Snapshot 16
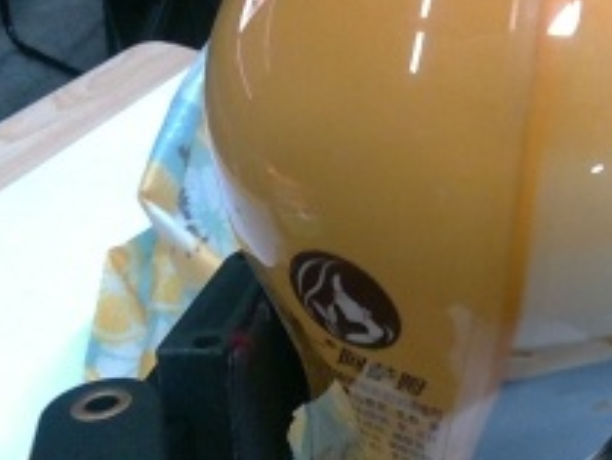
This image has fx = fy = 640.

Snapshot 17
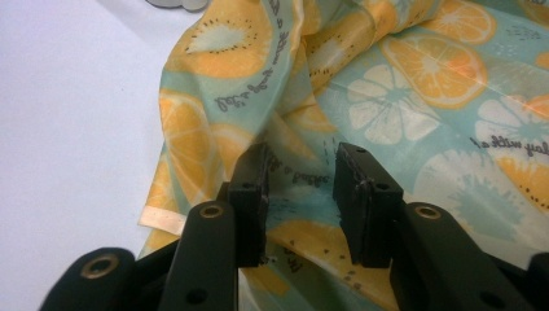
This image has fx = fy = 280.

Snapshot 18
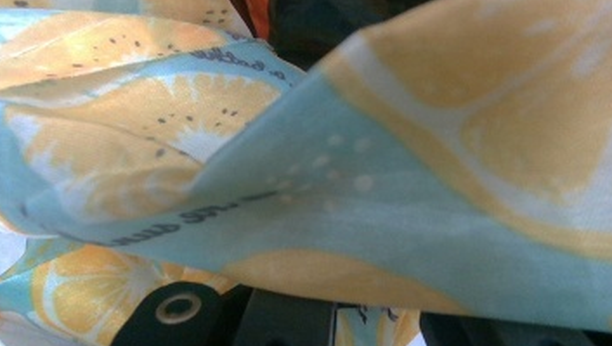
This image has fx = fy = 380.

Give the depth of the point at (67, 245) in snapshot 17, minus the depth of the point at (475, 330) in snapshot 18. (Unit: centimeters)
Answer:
4.4
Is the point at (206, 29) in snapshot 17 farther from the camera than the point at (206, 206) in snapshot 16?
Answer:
no
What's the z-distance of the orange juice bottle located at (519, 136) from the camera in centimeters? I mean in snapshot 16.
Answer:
5.6
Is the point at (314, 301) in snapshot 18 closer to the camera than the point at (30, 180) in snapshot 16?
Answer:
yes
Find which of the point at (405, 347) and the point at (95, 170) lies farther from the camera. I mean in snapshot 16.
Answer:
point at (95, 170)
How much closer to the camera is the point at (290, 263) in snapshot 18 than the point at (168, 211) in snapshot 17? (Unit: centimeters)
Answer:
2.6
